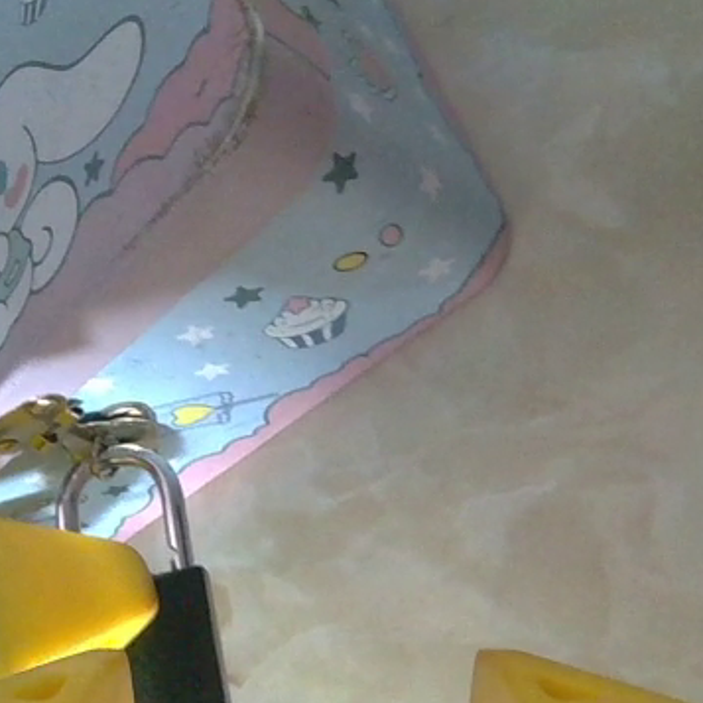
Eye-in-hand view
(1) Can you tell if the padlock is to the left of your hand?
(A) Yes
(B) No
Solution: (A)
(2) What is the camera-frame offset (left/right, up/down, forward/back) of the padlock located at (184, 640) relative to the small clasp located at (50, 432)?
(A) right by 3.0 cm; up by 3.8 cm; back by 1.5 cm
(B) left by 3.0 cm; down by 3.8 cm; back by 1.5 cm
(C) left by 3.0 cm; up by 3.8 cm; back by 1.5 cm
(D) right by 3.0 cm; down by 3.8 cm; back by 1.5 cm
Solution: (D)
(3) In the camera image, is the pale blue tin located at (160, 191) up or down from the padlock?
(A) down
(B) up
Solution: (B)
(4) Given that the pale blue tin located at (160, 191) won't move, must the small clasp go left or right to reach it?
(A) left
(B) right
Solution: (B)
